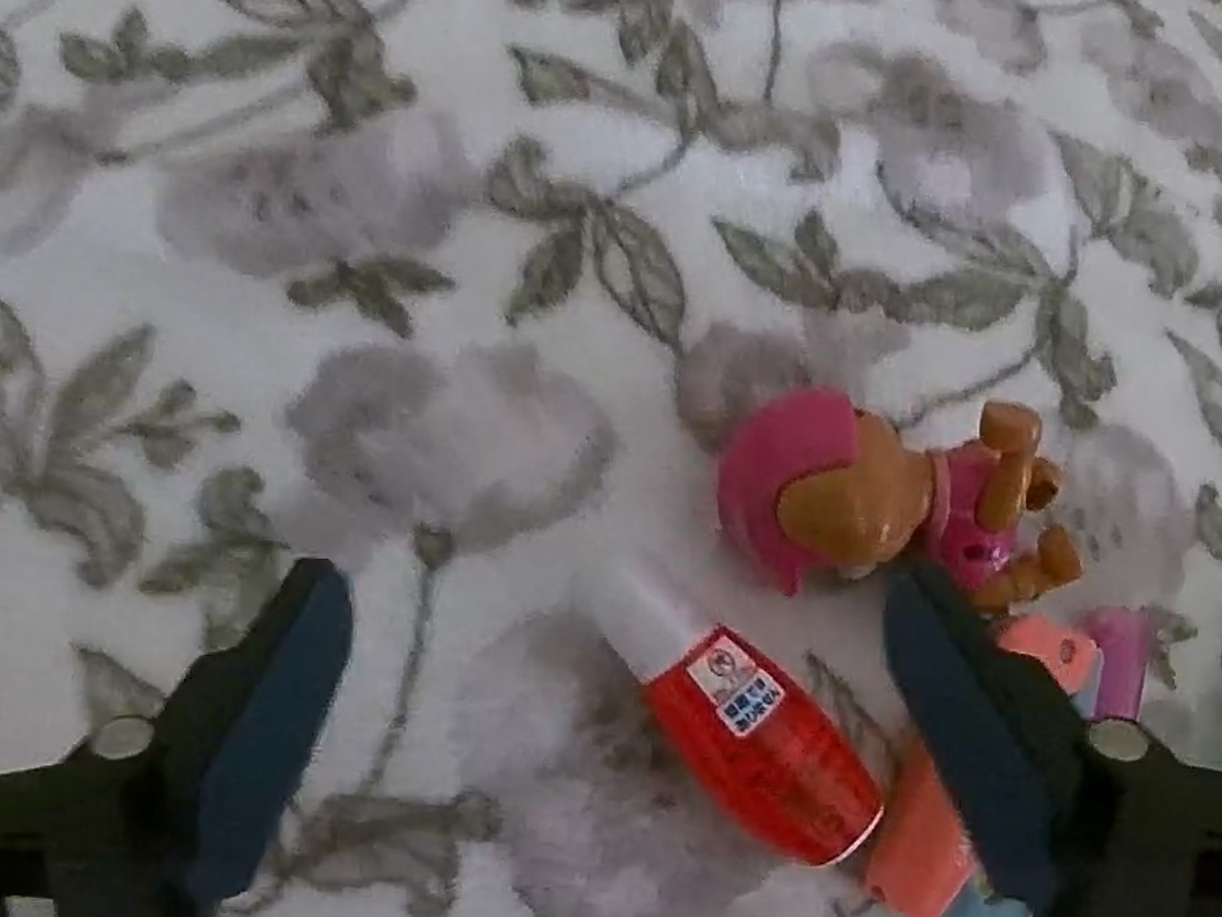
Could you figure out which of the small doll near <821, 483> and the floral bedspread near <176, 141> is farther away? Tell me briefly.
The more distant is the floral bedspread.

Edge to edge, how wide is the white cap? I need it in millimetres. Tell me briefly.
About 17 millimeters across.

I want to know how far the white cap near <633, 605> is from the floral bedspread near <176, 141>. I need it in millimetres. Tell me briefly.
The distance is about 160 millimeters.

